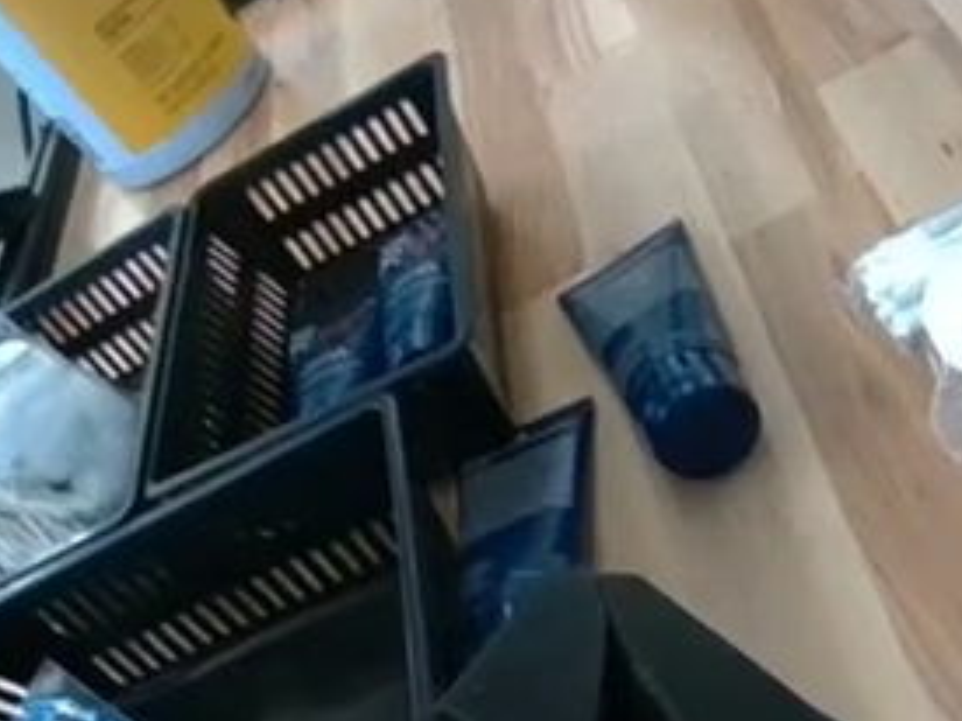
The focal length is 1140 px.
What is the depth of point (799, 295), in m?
0.322
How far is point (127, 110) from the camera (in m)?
0.557
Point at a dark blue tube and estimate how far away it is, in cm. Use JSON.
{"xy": [638, 309], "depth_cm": 32.1}
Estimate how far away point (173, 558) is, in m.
0.330
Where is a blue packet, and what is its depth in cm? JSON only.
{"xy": [522, 491], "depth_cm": 31.4}
